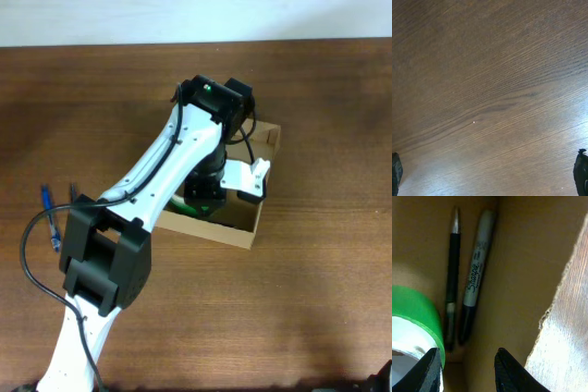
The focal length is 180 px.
The lateral and vertical move bringing the gripper in line with the Sharpie marker at (475, 272) is 0.4 cm right and 1.8 cm up.
According to the wrist camera, the green tape roll at (406, 307) sits relative to the claw's center line at 0.6 cm up.
The lateral move that lines the hand up with the green tape roll at (406, 307) is 4.8 cm left.
Relative to the gripper, the black pen at (453, 266) is on the left.
Along where the gripper points, the separation between its tips and the Sharpie marker at (475, 272) is 8.7 cm.
Along the gripper's pointing direction, the black pen at (453, 266) lies ahead of the fingertips by 8.5 cm.
